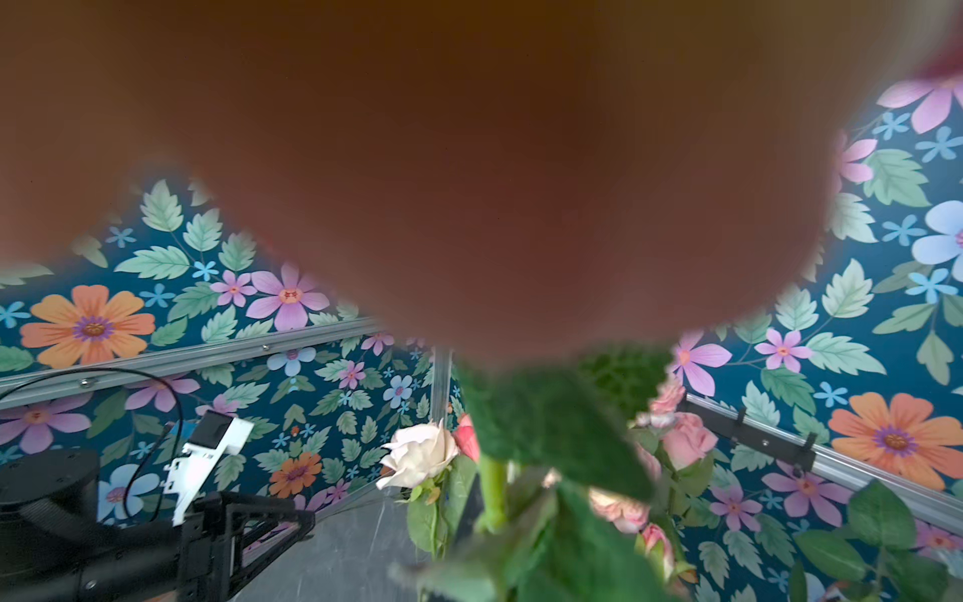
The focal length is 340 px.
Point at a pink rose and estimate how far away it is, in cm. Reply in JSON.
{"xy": [690, 440], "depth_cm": 35.1}
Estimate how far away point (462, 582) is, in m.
0.06
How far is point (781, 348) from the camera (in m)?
0.48
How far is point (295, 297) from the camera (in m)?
0.67
